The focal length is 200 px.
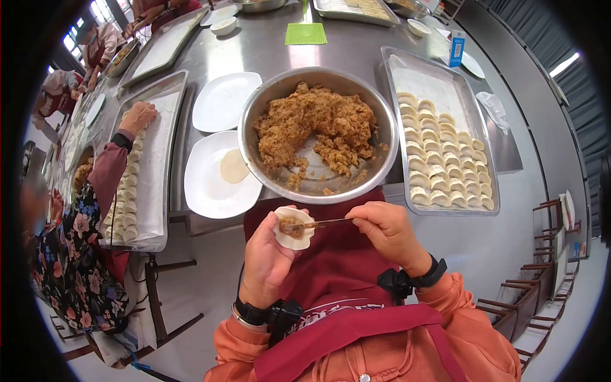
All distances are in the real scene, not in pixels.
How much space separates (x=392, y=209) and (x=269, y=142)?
230 mm

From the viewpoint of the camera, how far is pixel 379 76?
19.00 inches

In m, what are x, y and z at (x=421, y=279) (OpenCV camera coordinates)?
(0.155, 0.120, 0.242)

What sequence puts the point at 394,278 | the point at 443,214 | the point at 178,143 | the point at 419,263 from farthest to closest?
1. the point at 178,143
2. the point at 443,214
3. the point at 394,278
4. the point at 419,263

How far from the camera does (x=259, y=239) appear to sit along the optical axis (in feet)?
0.817

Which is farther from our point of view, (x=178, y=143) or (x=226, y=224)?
(x=226, y=224)

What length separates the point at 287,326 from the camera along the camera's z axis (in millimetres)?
255

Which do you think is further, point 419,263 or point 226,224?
point 226,224

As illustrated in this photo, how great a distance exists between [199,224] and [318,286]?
26.93 inches

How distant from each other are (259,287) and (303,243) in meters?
0.093

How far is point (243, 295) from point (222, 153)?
10.95 inches

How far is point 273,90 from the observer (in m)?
0.336

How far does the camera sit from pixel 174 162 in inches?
14.92

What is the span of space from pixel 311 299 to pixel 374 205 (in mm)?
228

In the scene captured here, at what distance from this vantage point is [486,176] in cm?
38.3

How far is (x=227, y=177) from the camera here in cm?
35.7

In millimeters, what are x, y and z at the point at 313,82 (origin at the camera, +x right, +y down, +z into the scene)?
(-9, -247, 362)

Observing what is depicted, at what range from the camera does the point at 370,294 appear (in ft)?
1.221

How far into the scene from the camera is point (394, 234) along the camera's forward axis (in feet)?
0.749

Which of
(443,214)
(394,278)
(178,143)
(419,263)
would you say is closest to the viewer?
(419,263)

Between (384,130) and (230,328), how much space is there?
17.07 inches

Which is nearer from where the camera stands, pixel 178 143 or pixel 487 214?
pixel 487 214

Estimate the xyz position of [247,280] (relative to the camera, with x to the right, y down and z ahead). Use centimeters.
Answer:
(-9.6, 11.1, 23.8)
